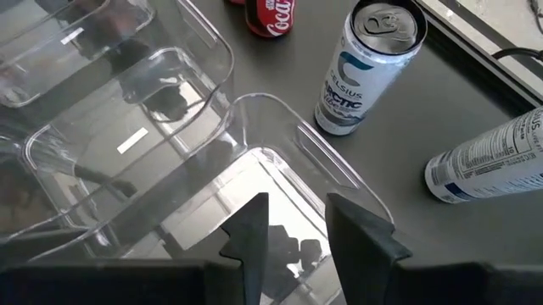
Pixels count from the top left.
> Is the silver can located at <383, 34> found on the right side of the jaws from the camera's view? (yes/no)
yes
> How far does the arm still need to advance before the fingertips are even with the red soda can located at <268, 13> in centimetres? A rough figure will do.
26
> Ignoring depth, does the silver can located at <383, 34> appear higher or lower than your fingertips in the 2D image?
higher
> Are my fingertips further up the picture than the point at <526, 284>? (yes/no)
yes
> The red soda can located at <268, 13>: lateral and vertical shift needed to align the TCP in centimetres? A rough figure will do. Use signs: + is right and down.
(-2, -10)
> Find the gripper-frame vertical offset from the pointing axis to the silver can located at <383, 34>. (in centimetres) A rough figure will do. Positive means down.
-7
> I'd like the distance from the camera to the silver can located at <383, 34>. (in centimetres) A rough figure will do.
19
